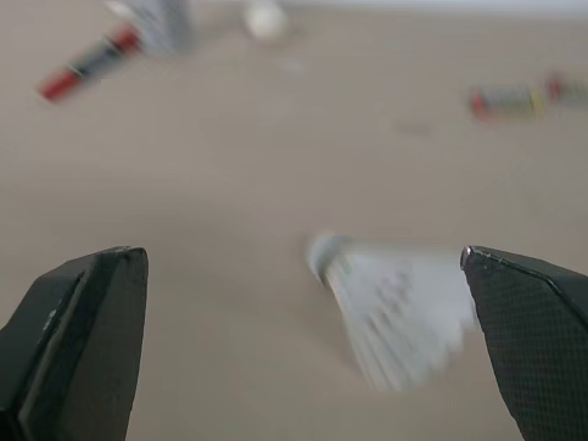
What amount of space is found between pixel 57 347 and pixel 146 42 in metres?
0.507

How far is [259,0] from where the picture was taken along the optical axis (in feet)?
1.995

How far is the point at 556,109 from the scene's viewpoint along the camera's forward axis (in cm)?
41.3

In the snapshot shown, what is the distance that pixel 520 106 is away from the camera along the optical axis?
418mm

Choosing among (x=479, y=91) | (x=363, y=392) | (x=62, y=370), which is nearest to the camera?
(x=62, y=370)

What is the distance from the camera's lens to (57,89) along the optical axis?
18.22 inches

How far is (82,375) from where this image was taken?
6.1 cm

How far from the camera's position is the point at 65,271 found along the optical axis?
0.243 ft

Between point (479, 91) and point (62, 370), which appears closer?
point (62, 370)

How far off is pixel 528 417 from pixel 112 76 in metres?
0.503

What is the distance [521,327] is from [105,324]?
69mm

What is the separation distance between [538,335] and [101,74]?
19.90 inches

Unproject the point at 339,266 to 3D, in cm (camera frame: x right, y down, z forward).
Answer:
(2.5, 2.6, 27.2)

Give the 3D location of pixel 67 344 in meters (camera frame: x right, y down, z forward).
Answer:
(-0.030, 0.016, 0.061)

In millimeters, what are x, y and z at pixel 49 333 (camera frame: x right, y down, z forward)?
(-32, 15, 60)

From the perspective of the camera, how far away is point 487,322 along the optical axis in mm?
98

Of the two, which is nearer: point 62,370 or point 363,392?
point 62,370

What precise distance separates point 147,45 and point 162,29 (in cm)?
2.9

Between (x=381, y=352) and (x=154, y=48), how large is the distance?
0.417 metres

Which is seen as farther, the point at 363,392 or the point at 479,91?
the point at 479,91

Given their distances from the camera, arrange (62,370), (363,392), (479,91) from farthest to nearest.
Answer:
(479,91) > (363,392) > (62,370)

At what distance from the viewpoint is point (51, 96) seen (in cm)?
45.3

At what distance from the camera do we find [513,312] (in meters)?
0.088
